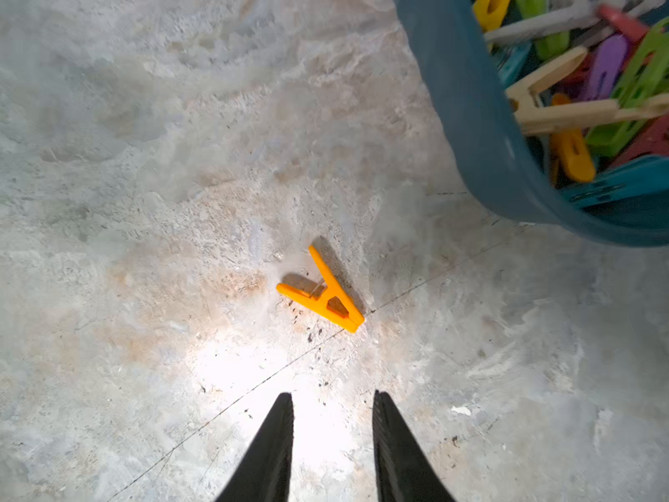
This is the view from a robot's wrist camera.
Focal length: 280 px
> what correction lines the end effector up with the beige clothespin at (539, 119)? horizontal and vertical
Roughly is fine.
Right: 10 centimetres, up: 8 centimetres.
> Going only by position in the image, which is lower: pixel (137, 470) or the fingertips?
Pixel (137, 470).
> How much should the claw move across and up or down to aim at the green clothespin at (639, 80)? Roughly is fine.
Right: 15 centimetres, up: 9 centimetres.
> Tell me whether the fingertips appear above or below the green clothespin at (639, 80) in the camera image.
Below.
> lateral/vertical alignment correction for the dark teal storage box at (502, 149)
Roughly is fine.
Right: 6 centimetres, up: 7 centimetres.
